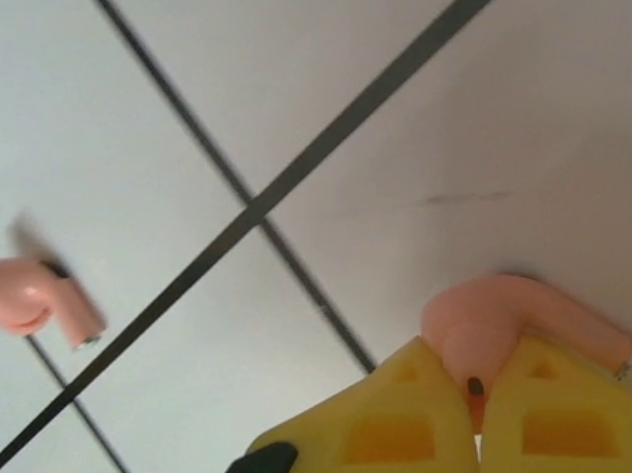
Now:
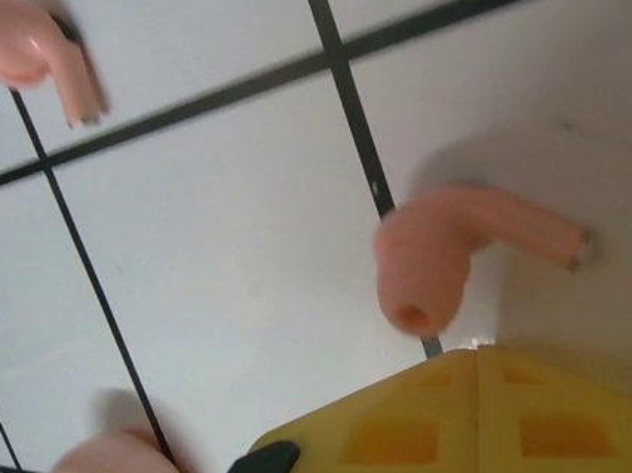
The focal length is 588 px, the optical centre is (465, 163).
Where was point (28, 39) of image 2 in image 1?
[27, 288]
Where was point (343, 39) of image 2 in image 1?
[258, 193]
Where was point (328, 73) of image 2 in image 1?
[257, 227]
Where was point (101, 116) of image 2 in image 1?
[100, 332]
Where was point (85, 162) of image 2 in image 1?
[100, 376]
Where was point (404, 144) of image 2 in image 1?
[330, 261]
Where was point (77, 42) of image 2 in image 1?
[68, 276]
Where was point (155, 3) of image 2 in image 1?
[116, 222]
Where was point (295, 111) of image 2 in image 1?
[244, 267]
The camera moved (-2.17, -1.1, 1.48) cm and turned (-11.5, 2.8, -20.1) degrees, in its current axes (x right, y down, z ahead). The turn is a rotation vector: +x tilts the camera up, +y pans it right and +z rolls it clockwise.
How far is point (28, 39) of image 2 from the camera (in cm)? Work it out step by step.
Same point in image 1: (27, 288)
Lens distortion: too large to triangulate
Depth by eye ≈ 11.9 cm
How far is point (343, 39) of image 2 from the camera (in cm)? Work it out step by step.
Same point in image 1: (258, 193)
Lens distortion: small
Corrected for the turn = (258, 193) rotated by (11.5, -2.8, 20.1) degrees = (244, -6)
Shift in x = 244 - 343 = -99 px
Pixels from centre = 244 - 465 = -221 px
Depth = (focal length · move right - pixels from centre · move ahead) / shift = (588 · (-2.17) - (-221) · 1.48) / (-99) = (-1275.96 - (-327.08)) / (-99) = -948.88 / (-99) = 9.6 cm
